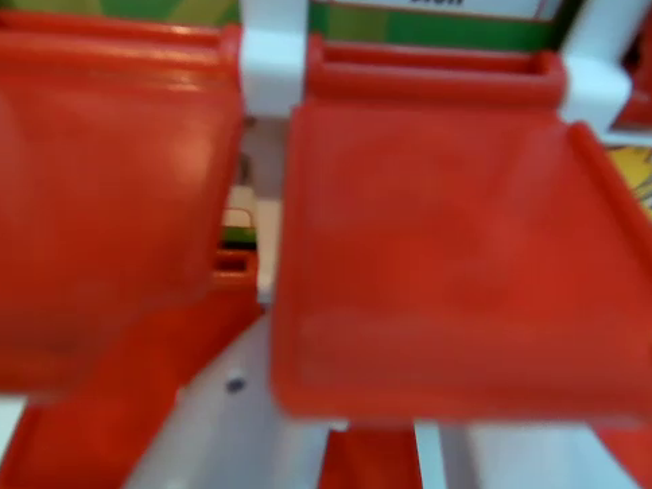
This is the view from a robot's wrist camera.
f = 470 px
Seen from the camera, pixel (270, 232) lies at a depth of 6.6 cm.
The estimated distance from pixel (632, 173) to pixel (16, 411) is 14.8 cm.
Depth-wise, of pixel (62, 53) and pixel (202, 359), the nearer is pixel (62, 53).
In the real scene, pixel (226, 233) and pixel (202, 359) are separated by 1.9 cm, point to point.
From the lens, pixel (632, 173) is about 6.3 cm away.
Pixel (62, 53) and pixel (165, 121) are 1.2 cm apart.
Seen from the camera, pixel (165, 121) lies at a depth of 4.0 cm.
